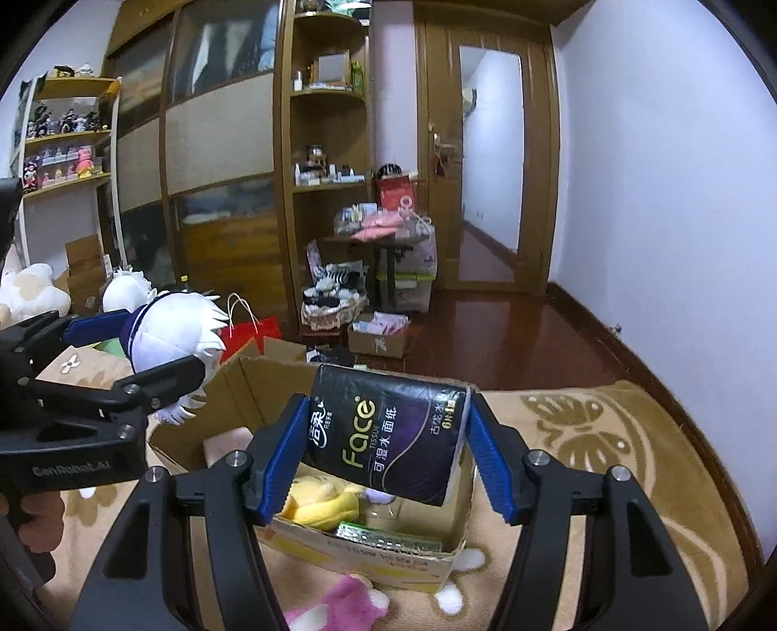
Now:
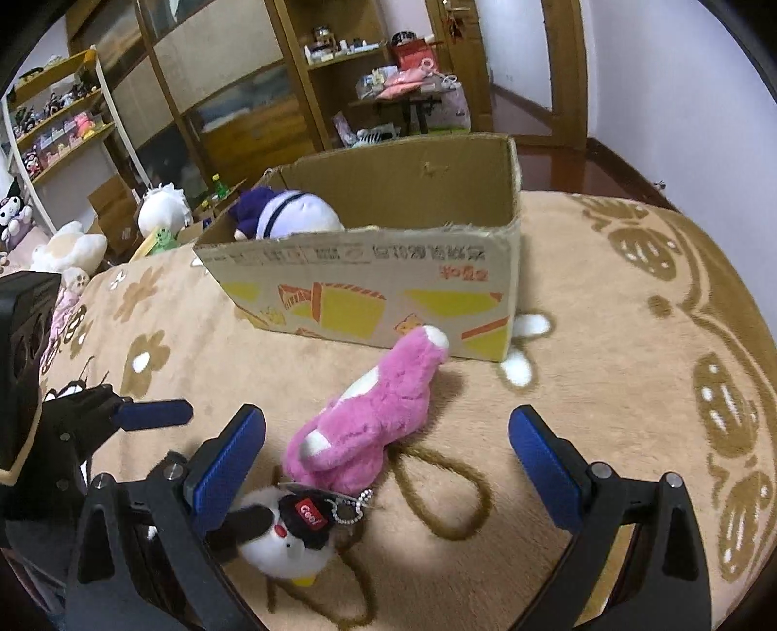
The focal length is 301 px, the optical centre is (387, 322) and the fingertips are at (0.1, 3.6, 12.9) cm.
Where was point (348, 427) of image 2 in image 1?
out of view
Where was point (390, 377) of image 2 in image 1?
[339, 626]
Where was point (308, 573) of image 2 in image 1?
out of view
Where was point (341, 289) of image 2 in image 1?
[294, 541]
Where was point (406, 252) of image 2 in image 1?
[358, 551]
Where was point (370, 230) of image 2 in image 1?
[326, 536]
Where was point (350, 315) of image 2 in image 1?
[301, 551]
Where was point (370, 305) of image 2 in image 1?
[320, 555]
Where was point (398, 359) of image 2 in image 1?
[347, 613]
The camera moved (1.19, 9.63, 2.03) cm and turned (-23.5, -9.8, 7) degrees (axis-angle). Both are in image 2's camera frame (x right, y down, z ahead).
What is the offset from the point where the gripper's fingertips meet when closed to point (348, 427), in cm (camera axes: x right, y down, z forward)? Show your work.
Match in image 1: out of view, so can't triangulate
Estimated depth ≈ 13.5 cm
Right of the camera ≈ -1.8 cm
Down from the camera ≈ 5.0 cm
From the fingertips = (right, down, depth) − fingertips = (-1.8, 5.0, 13.5) − (0.1, 3.6, 12.9) = (-1.9, 1.4, 0.6) cm
Between the fingers? maybe
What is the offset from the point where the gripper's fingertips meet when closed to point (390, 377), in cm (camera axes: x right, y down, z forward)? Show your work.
Match in image 1: (339, 626)
Lens distortion: too large to triangulate
Estimated depth ≈ 15.4 cm
Right of the camera = (x − centre x) × depth / focal length = (390 − 387) × 15.4 / 301 = 0.2 cm
Down from the camera = (y − centre y) × depth / focal length = (377 − 322) × 15.4 / 301 = 2.8 cm
From the fingertips = (right, down, depth) − fingertips = (0.2, 2.8, 15.4) − (0.1, 3.6, 12.9) = (0.1, -0.8, 2.5) cm
Between the fingers? no
